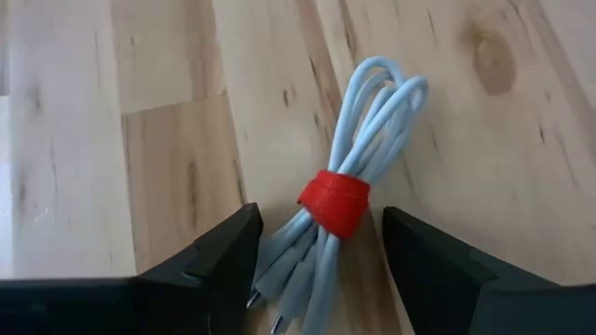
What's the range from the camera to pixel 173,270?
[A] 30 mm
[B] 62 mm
[B] 62 mm
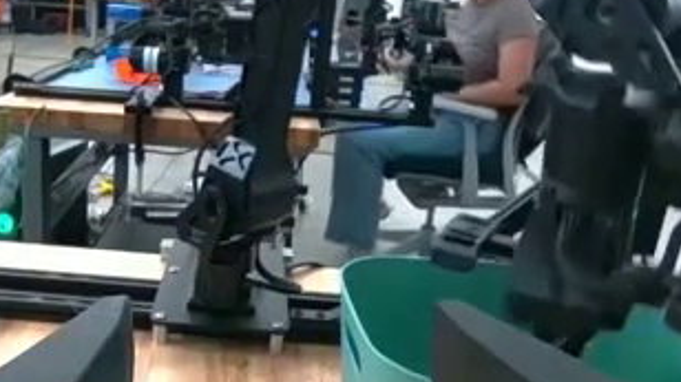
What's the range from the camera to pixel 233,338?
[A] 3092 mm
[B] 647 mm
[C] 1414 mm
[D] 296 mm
[B] 647 mm
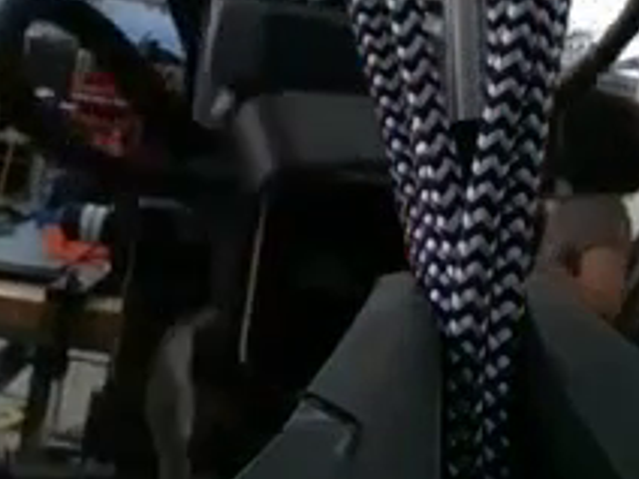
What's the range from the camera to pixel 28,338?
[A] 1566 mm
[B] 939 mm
[A] 1566 mm
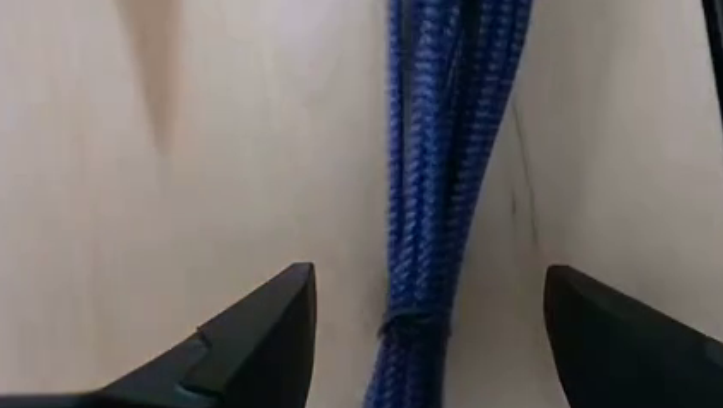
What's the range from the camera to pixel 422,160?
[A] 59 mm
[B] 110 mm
[B] 110 mm
